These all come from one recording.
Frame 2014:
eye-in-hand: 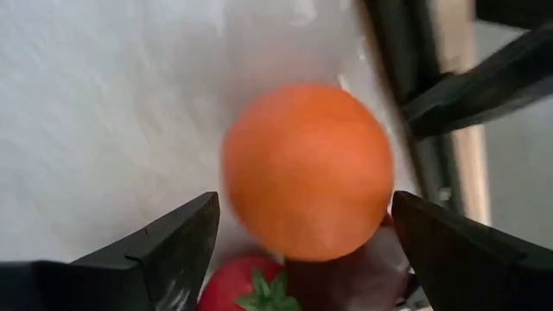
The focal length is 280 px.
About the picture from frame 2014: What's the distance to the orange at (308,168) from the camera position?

9.5 cm

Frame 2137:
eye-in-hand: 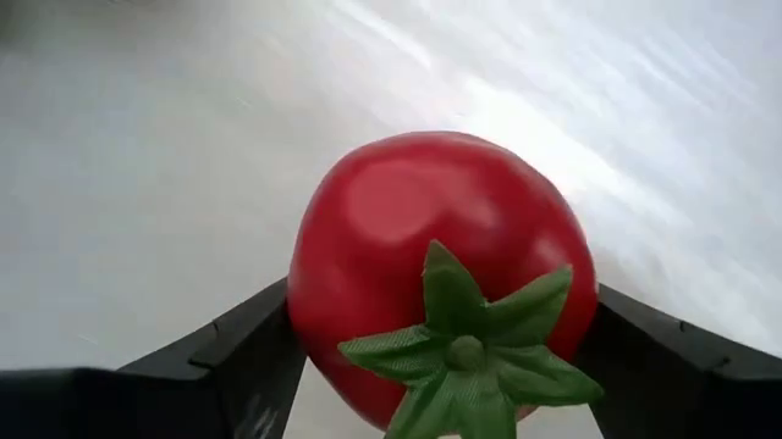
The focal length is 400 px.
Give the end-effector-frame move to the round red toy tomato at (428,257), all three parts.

left by 0.5 cm, then up by 2.6 cm, then back by 3.4 cm

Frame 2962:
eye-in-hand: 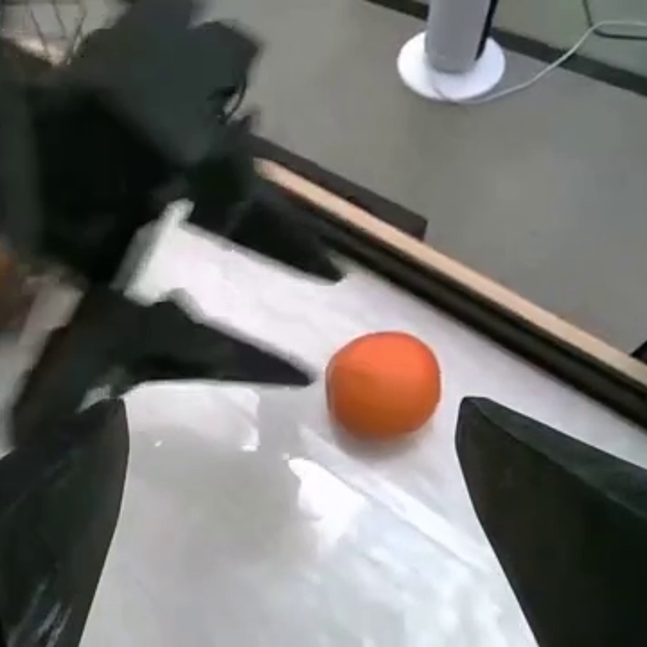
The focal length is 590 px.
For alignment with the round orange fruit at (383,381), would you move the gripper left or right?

right

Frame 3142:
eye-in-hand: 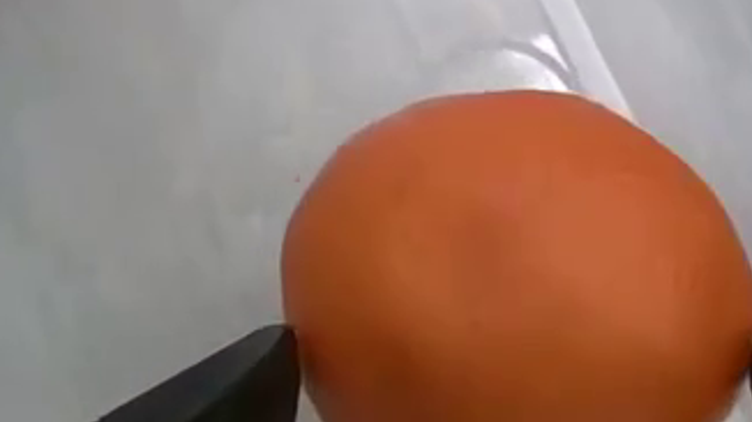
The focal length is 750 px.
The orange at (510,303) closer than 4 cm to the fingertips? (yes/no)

yes

